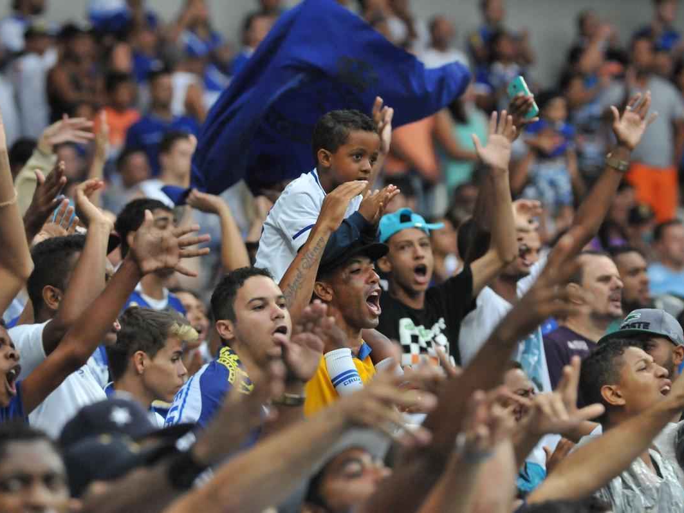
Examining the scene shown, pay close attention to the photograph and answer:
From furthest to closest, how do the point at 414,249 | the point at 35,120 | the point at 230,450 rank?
the point at 35,120 → the point at 414,249 → the point at 230,450

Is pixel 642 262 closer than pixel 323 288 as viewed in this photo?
No

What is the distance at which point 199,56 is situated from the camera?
2564cm

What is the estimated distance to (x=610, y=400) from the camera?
11662 mm

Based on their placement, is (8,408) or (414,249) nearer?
(8,408)

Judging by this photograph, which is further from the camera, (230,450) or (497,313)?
(497,313)

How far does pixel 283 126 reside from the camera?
14844 mm

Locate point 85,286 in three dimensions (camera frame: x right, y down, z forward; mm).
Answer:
(-958, 110, 10197)

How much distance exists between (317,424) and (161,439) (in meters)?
1.03

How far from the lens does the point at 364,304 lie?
1130 centimetres

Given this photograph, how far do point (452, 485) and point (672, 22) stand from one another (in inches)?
1072

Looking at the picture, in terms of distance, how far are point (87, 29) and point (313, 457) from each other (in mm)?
17674

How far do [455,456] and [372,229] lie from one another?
4.46m

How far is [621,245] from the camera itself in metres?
19.3

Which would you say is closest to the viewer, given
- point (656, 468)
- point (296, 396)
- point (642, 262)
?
point (296, 396)

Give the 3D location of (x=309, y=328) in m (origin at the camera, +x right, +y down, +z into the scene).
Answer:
(-0.10, 0.22, 8.48)

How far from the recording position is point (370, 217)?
458 inches

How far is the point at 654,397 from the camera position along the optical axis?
11.5 metres

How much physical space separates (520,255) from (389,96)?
1235mm

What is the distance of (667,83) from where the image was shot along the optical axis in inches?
1159

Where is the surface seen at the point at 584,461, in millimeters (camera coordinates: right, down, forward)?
(780, 658, 8788)

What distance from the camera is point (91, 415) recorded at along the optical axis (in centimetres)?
779

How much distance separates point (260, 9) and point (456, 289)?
14621 mm
